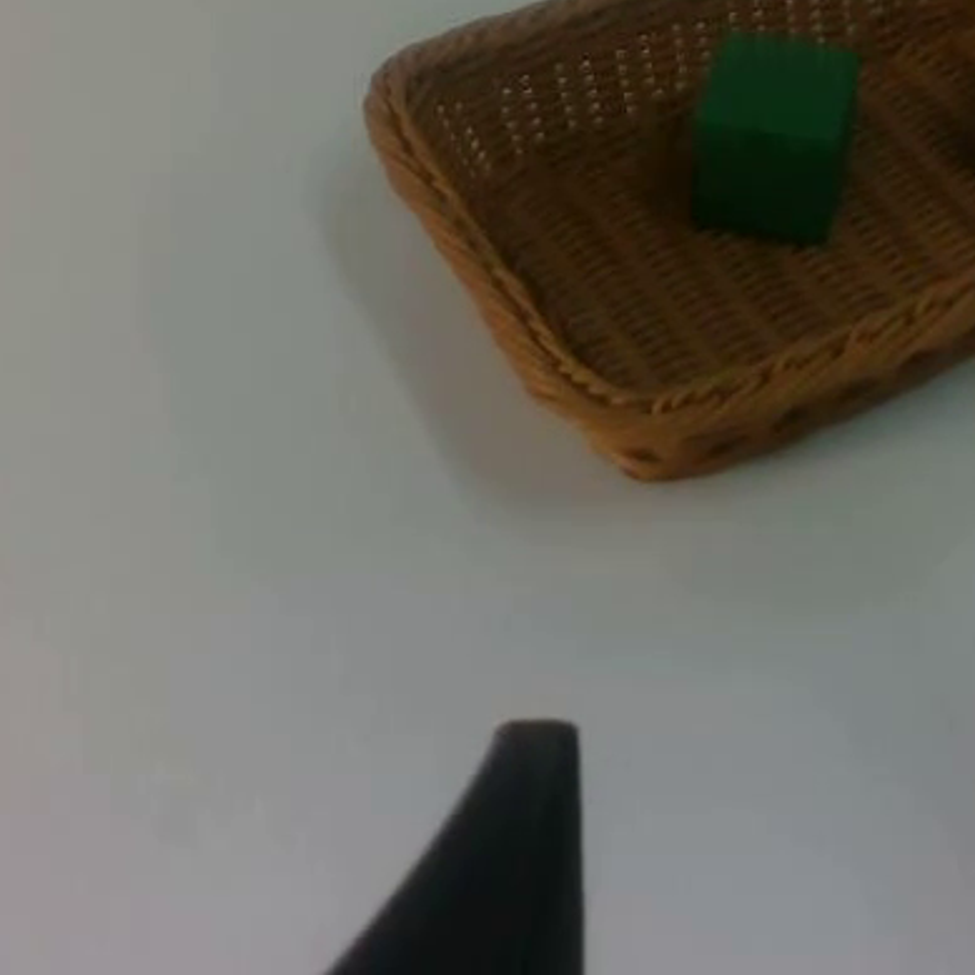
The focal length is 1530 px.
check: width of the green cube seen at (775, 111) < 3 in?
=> Yes
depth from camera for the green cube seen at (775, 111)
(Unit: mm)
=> Looks like 506 mm.
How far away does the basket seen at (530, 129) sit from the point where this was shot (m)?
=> Roughly 0.554 m.
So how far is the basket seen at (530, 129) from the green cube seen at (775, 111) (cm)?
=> Just about 9.7 cm.
